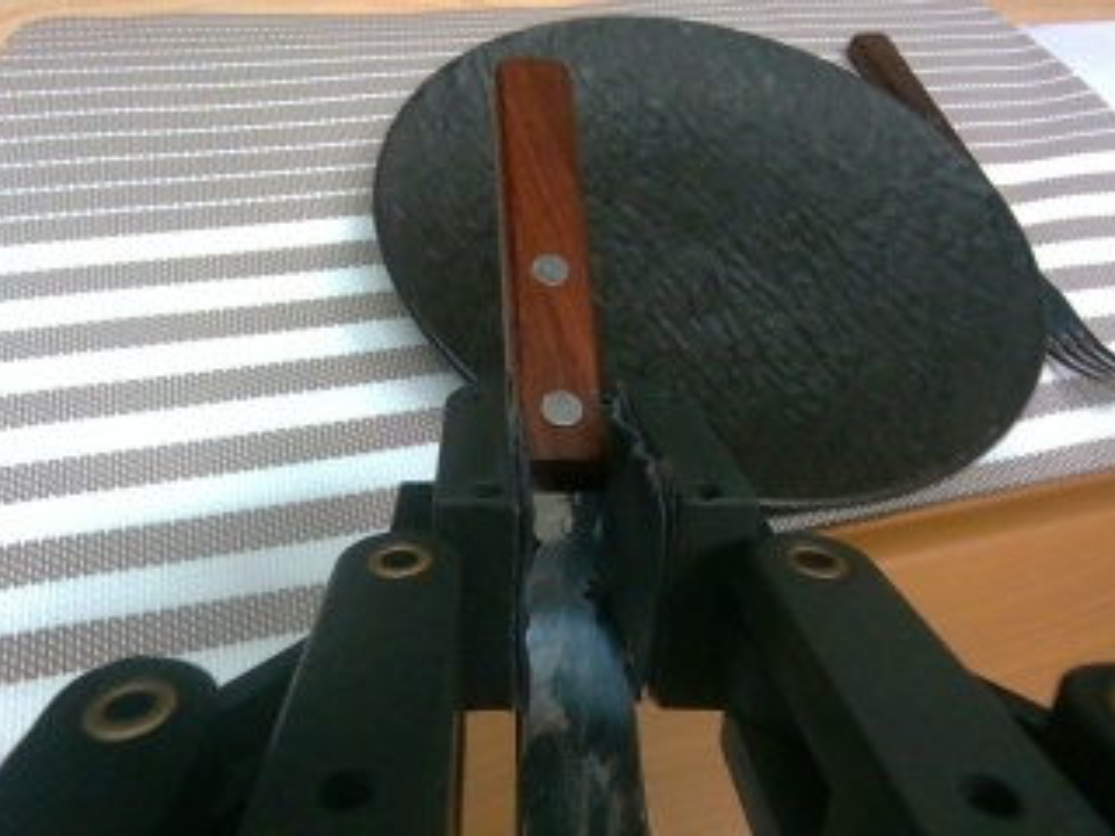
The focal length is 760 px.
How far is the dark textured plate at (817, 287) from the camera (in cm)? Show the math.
True size: about 20.6 cm
Edge pixels: (403, 109), (1031, 387)
Size in the image = sqrt((1031 - 403)^2 + (387 - 109)^2) = 687 px
Distance = focal length * true size / size in the image = 760 * 20.6 / 687 = 22.8 cm
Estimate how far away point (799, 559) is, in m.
0.074
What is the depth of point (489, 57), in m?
0.269
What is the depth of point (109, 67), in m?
0.284
